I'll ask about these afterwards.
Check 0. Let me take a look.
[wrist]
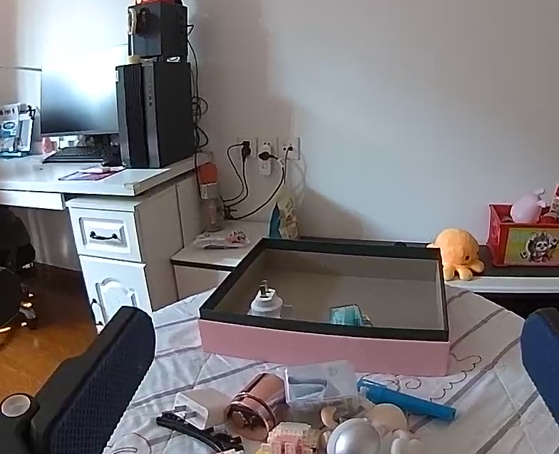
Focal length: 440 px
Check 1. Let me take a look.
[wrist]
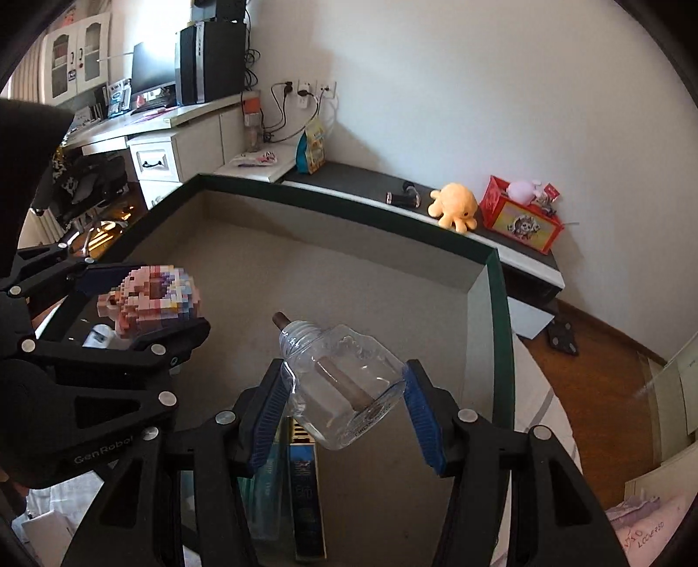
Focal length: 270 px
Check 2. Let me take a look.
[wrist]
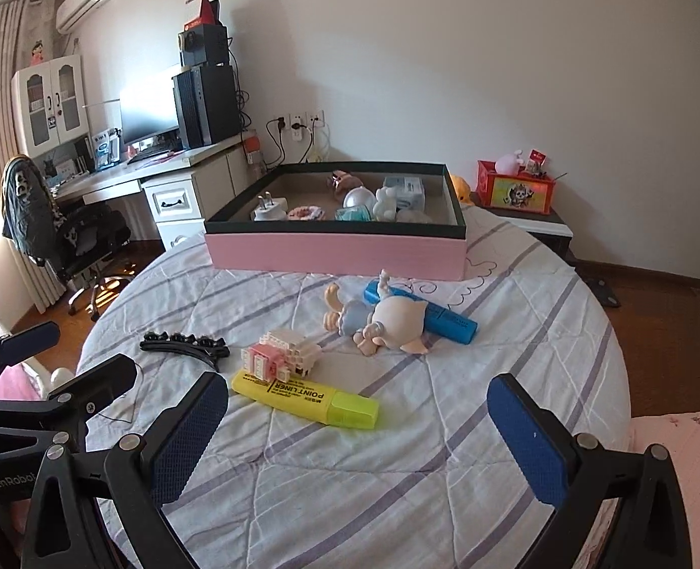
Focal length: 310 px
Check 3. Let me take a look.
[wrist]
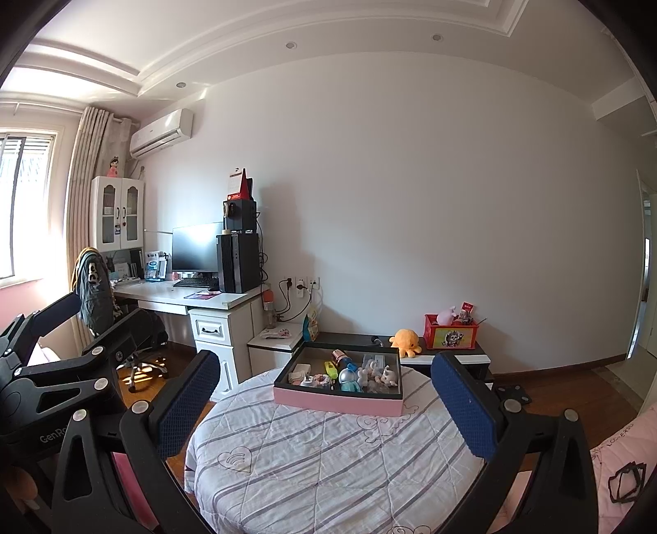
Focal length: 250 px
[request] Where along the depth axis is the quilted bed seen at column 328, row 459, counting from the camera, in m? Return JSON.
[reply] {"result_m": 0.36}
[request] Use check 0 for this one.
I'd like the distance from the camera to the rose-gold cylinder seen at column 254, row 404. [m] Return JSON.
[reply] {"result_m": 0.37}
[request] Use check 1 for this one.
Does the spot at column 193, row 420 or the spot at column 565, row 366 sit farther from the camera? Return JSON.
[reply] {"result": "spot at column 565, row 366"}
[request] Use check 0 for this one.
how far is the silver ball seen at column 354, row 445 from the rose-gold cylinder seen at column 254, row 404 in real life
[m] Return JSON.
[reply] {"result_m": 0.10}
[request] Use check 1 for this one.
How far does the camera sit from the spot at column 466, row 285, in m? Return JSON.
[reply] {"result_m": 0.22}
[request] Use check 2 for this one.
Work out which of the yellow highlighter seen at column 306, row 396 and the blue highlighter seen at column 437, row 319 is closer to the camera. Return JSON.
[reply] {"result": "yellow highlighter"}
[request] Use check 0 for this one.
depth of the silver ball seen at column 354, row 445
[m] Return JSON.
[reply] {"result_m": 0.31}
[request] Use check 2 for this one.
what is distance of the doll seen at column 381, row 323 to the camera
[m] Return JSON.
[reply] {"result_m": 0.22}
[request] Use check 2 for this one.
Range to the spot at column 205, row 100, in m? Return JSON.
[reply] {"result_m": 1.04}
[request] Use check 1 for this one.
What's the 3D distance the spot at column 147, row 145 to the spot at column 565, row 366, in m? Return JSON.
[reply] {"result_m": 2.13}
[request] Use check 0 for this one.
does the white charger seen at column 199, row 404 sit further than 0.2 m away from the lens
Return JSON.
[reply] {"result": true}
